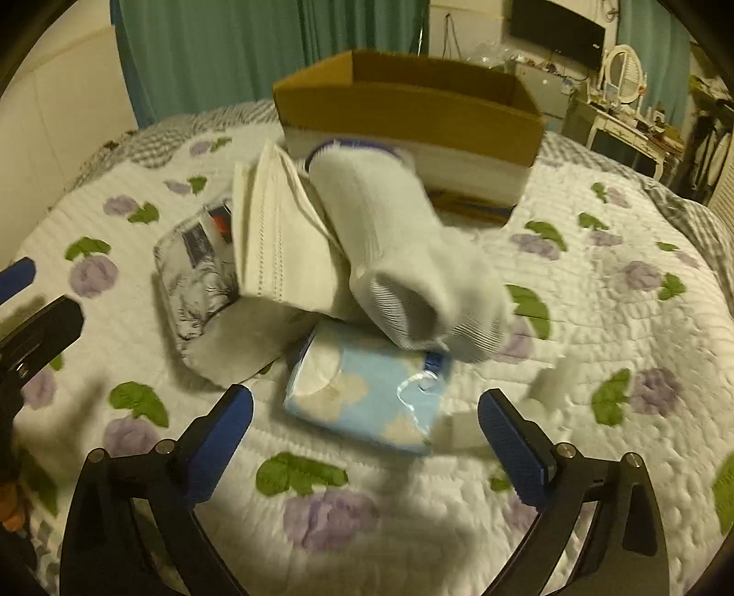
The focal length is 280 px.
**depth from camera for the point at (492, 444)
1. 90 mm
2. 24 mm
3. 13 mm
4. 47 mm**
1

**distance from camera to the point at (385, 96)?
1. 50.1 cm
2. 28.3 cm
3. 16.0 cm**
3

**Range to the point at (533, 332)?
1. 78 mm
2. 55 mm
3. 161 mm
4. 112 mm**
3

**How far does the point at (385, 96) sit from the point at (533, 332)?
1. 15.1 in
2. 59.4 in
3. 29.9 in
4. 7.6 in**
4

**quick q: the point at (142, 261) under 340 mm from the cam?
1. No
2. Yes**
2

